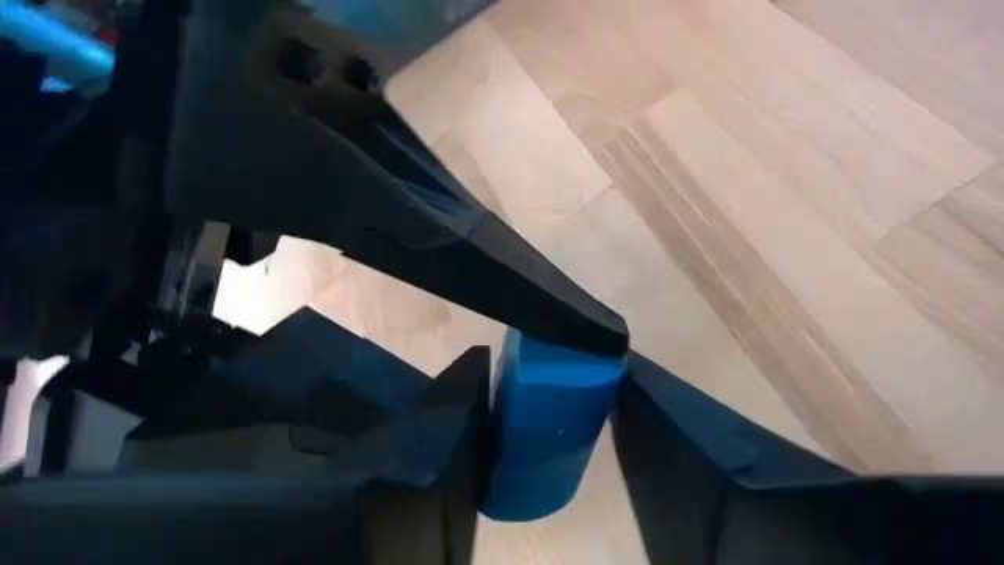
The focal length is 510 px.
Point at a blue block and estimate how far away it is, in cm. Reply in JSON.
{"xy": [556, 383], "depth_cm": 8.3}
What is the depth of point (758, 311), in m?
0.171
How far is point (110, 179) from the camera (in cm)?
7.9
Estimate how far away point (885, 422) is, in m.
0.144
